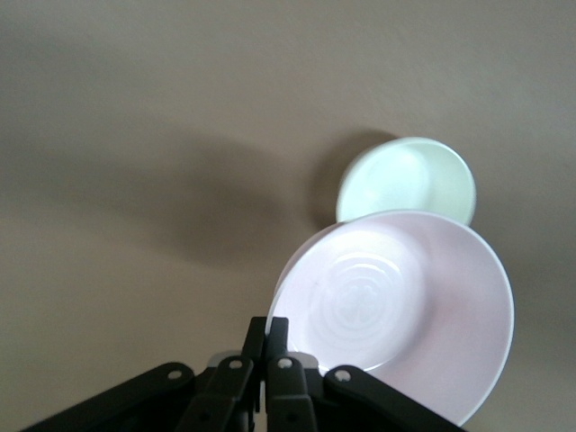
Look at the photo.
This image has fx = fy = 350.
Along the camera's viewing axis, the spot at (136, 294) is 34.1 cm out.
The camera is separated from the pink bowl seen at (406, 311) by 19.3 cm.
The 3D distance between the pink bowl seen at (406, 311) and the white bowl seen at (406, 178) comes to 15.1 cm.
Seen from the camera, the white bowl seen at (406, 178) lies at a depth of 30.9 cm.
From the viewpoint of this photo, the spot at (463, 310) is 17.7 cm away.
